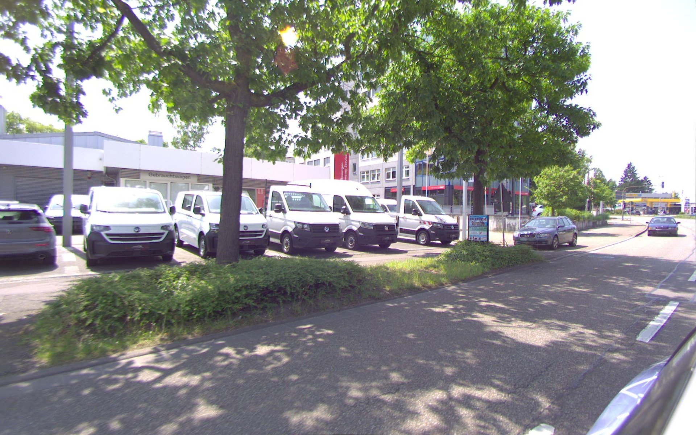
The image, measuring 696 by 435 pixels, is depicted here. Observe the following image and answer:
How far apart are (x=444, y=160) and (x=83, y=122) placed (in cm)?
936

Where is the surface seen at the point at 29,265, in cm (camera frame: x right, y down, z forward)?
(-764, 123, 875)

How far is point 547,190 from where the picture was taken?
27.4 m

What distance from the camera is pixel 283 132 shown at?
25.8 ft

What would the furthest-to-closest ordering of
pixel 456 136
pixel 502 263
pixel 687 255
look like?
pixel 687 255
pixel 456 136
pixel 502 263

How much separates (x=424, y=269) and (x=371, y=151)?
3.48 metres

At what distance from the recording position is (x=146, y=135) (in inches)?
898

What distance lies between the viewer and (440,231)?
16.5 m

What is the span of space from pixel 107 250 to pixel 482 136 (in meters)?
11.1

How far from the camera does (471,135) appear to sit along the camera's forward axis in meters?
10.5

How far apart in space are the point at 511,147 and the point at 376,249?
641 cm

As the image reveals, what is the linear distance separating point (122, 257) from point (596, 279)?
11.4 meters

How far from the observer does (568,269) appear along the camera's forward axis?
9.99 meters

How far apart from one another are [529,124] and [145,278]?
16.2 meters

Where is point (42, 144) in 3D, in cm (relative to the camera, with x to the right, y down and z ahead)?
(-1647, -363, 1973)

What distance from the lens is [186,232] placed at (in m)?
11.9

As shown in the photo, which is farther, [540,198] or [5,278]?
[540,198]

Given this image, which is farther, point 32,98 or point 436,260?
point 436,260

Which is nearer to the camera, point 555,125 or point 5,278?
point 5,278

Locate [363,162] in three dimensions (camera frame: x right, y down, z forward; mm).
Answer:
(3108, -7696, 56198)

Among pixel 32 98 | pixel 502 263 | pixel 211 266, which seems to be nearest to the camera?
pixel 211 266

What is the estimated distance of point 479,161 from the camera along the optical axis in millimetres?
11884

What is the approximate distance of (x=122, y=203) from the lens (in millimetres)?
10412
